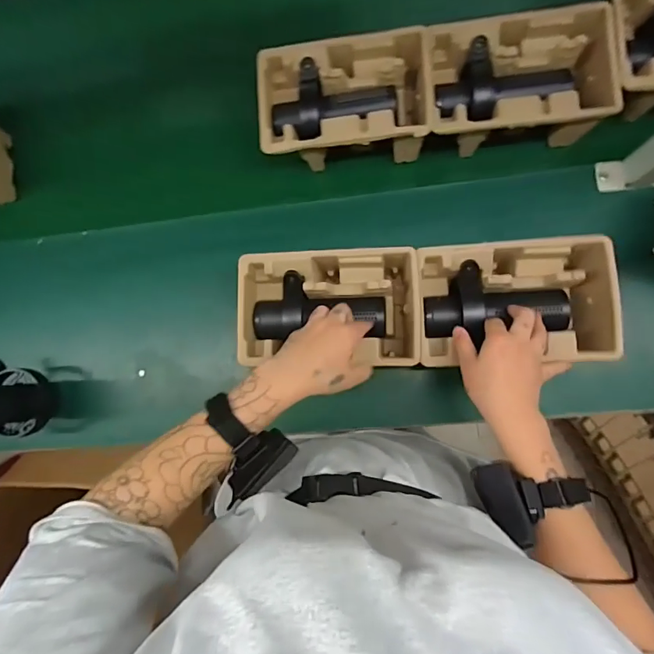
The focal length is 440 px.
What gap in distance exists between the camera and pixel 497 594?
237 millimetres

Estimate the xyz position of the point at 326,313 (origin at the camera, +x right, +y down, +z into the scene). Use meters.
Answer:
(-0.002, -0.015, 0.496)

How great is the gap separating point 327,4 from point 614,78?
52.5 cm

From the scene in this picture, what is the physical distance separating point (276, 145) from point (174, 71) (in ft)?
1.163

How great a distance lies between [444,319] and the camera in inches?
21.77

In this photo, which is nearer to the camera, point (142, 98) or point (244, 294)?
point (244, 294)

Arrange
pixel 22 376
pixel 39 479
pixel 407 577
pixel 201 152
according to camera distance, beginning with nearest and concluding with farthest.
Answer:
pixel 407 577
pixel 22 376
pixel 201 152
pixel 39 479

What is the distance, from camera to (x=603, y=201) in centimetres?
68.3

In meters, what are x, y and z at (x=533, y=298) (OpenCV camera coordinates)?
(0.265, -0.037, 0.583)

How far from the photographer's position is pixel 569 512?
39.4 centimetres

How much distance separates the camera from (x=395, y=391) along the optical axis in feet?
2.169

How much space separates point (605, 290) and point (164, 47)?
0.793m

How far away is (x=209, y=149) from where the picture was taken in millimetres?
851

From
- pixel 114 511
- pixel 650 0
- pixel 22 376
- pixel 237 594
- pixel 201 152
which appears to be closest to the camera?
pixel 237 594

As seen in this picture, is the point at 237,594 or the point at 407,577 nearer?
the point at 237,594

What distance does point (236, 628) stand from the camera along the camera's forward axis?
211mm

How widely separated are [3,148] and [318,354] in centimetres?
67.6

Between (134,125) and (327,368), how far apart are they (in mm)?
632

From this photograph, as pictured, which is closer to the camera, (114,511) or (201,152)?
(114,511)

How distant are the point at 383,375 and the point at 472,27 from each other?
1.555 feet

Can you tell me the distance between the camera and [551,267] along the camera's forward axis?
555 mm

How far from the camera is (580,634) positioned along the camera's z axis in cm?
22.2

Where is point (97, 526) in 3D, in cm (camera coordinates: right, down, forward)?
(-17.3, 14.9, 32.4)
